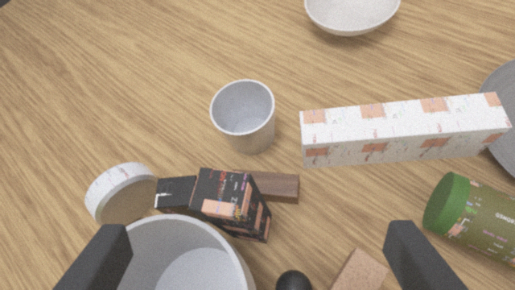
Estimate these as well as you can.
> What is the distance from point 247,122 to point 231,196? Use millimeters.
217
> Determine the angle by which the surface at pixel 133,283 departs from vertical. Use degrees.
8
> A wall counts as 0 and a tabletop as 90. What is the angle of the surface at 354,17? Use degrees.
90
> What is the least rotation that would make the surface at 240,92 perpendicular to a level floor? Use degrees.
6
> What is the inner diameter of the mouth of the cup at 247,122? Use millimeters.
77
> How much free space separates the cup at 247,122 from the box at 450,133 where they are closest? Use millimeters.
31
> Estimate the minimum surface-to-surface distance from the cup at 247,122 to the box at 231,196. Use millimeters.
69
